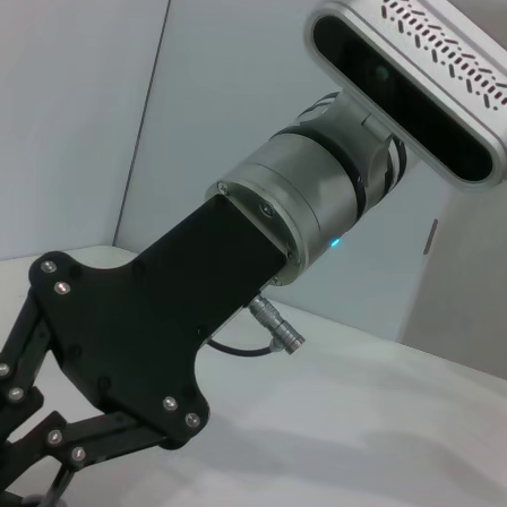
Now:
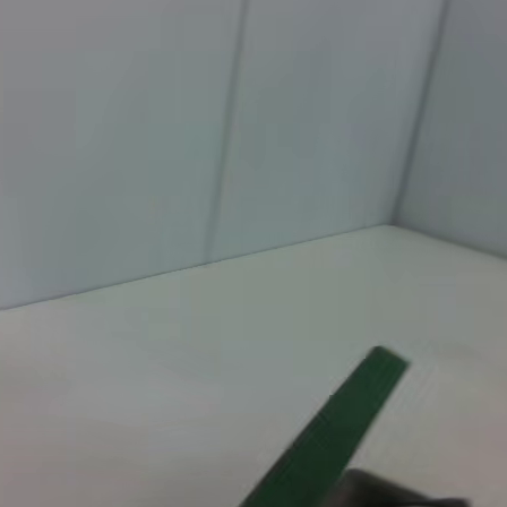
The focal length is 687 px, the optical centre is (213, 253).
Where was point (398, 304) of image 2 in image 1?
hidden
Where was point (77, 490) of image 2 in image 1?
out of view
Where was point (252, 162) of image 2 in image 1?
out of view
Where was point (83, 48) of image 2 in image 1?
out of view
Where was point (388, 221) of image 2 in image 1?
[107, 242]
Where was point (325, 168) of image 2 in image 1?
[32, 185]
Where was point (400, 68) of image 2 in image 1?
[111, 94]
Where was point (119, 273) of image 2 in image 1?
out of view
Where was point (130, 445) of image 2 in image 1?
out of view
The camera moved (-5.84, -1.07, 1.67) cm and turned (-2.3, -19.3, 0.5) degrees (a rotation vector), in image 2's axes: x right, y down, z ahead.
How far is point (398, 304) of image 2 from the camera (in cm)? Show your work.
In image 1: hidden, so can't triangulate
Estimated depth ≈ 60.5 cm
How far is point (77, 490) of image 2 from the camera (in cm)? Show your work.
In image 1: out of view, so can't triangulate
Estimated depth ≈ 29.9 cm
